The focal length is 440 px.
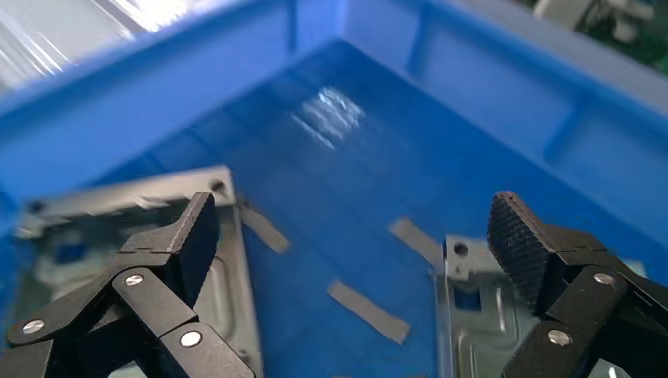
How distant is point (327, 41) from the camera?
0.354m

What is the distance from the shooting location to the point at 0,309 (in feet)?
0.705

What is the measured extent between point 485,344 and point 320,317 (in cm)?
8.3

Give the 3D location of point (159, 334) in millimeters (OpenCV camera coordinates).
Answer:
(-33, 28, 83)

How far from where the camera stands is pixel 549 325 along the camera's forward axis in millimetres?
83

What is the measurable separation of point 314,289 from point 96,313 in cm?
14.8

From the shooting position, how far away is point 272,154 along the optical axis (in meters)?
0.288

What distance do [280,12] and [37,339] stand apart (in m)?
0.262

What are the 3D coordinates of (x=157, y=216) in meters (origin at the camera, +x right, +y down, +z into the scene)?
(-0.095, 0.015, 0.233)

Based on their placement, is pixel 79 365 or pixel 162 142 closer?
pixel 79 365

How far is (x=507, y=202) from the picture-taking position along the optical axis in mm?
139

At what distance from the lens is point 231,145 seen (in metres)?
0.288

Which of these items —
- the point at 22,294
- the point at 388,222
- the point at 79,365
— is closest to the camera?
the point at 79,365

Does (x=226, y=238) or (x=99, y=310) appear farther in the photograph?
(x=226, y=238)

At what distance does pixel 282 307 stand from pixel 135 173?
0.418 ft

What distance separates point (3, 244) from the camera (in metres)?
0.234

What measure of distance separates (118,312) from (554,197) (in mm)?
271

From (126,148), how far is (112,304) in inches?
7.50

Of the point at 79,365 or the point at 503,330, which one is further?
the point at 503,330

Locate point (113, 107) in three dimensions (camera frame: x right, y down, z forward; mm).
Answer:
(-126, -47, 246)

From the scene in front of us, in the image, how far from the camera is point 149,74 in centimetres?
25.1

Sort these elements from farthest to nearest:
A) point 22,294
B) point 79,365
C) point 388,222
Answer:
point 388,222
point 22,294
point 79,365

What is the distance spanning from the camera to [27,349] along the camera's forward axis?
3.17 inches
